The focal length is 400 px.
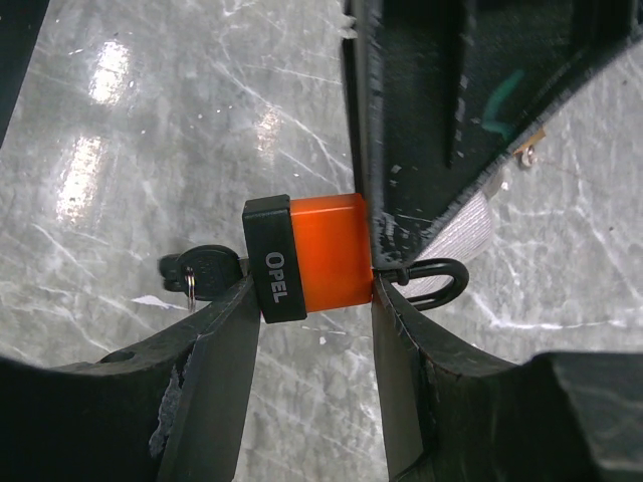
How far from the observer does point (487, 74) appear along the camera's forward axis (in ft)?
0.332

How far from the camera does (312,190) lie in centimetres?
34.3

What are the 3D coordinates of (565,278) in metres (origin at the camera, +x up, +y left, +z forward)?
(-0.045, -0.269, 0.446)

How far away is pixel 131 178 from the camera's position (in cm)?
29.1

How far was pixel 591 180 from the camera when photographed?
47.6 centimetres

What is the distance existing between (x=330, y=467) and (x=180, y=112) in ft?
1.027

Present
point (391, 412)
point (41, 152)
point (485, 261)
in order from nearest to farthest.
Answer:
point (391, 412) < point (41, 152) < point (485, 261)

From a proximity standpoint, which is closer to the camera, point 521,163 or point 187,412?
point 187,412

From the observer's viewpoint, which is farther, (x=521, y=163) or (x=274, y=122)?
(x=521, y=163)

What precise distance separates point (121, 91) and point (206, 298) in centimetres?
22.6

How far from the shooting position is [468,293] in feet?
1.294

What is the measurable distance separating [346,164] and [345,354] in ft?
0.552

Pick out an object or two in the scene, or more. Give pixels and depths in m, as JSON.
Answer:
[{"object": "key", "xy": [206, 272], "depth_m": 0.143}, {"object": "orange padlock", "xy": [327, 252], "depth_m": 0.133}]

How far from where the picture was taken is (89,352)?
0.272 m

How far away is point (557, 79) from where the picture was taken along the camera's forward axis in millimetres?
101

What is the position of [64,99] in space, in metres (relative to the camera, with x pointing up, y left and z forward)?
(0.099, 0.189, 0.280)

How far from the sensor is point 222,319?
0.100 meters

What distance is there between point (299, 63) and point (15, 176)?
0.233 meters
